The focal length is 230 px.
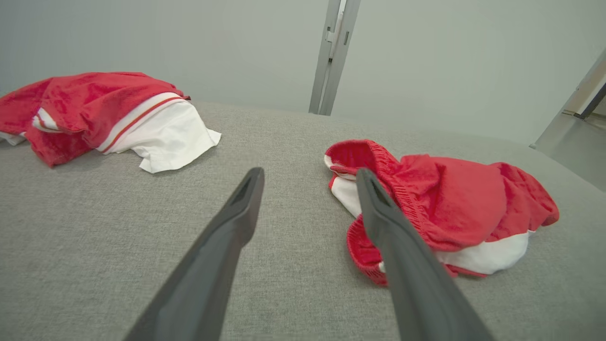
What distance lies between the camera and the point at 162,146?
0.257 metres

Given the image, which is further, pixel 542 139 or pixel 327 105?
pixel 542 139

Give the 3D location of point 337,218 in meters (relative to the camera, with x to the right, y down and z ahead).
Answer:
(0.035, 0.056, 0.233)

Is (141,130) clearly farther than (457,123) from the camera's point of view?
No

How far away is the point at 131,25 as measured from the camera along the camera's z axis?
1.941 ft

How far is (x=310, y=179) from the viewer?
0.273 meters

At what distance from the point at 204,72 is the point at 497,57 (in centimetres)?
93.5

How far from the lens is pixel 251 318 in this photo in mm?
157

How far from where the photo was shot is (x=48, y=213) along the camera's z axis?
7.39 inches

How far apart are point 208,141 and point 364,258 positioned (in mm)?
211

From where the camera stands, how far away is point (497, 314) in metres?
0.186

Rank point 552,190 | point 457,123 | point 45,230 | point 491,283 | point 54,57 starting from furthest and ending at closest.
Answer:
point 457,123 > point 54,57 > point 552,190 > point 491,283 > point 45,230

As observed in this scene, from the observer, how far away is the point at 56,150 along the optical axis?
0.752ft

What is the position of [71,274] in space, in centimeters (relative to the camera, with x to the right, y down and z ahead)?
(-16.4, 8.0, 15.5)

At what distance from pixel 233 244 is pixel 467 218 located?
0.196 meters

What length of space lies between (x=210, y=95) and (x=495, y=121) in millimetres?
1050

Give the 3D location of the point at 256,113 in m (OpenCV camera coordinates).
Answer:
(-0.083, -0.089, 0.418)

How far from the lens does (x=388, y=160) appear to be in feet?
0.770

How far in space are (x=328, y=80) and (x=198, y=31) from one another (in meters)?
0.394

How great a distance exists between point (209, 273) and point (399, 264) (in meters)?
0.052

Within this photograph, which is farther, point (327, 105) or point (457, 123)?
point (457, 123)

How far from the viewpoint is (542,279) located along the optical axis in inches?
8.63

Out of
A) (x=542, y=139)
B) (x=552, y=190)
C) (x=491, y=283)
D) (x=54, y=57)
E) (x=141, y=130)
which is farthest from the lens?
(x=542, y=139)
